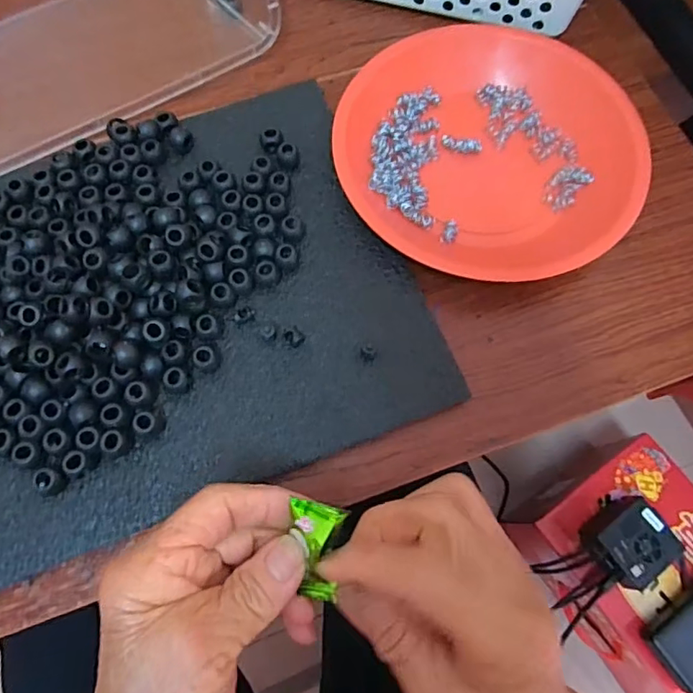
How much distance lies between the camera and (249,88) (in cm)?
37.4

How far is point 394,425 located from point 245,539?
4.18 inches

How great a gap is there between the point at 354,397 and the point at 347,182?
134 mm

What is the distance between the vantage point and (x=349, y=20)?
40.4 cm

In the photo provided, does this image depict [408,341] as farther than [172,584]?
Yes

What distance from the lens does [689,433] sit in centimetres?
85.2

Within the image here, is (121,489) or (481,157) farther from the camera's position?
(481,157)

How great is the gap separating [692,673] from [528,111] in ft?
2.040

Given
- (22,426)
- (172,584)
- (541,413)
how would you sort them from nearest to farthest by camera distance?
(172,584), (22,426), (541,413)

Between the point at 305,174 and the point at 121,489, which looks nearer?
the point at 121,489

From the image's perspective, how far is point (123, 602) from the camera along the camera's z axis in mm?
189

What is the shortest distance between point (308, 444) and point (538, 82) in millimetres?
299

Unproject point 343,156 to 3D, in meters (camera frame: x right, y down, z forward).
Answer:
(-0.002, -0.122, 0.330)

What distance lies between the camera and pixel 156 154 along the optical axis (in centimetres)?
33.8

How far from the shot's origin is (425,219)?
1.111 ft

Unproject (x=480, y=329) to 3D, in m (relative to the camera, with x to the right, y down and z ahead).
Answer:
(0.082, -0.011, 0.324)

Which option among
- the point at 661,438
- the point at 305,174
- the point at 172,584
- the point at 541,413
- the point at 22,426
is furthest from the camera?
the point at 661,438

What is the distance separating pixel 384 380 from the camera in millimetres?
300

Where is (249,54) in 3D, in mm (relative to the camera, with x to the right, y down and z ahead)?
(-71, -212, 370)

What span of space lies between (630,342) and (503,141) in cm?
15.8

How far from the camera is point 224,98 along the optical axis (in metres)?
0.368

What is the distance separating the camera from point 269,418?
0.292 metres

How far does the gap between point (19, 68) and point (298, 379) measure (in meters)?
0.336
